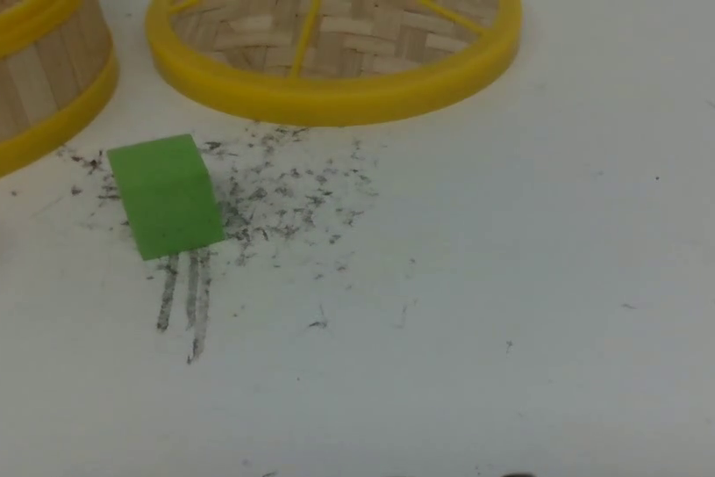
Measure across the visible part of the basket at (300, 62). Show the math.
True span ≈ 19.4 cm
Opposite edges: (155, 62), (510, 62)
Apparent span = 510 − 155 = 355 px
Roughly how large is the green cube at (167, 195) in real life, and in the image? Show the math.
True span ≈ 4.6 cm
Opposite edges: (150, 142), (185, 250)
Apparent span = √((185 − 150)² + (250 − 142)²) = 114 px
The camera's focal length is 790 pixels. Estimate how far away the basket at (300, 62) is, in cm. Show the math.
Depth = focal length × true span / apparent span = 790 × 19.4 / 355 = 43.2 cm
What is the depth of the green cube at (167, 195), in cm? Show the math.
Depth = focal length × true span / apparent span = 790 × 4.6 / 114 = 31.9 cm
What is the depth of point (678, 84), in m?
0.439
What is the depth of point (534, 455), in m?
0.262
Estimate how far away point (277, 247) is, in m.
0.340
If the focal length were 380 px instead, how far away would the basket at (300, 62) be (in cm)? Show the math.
Depth = focal length × true span / apparent span = 380 × 19.4 / 355 = 20.8 cm
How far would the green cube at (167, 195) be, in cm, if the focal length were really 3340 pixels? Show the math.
Depth = focal length × true span / apparent span = 3340 × 4.6 / 114 = 134.8 cm
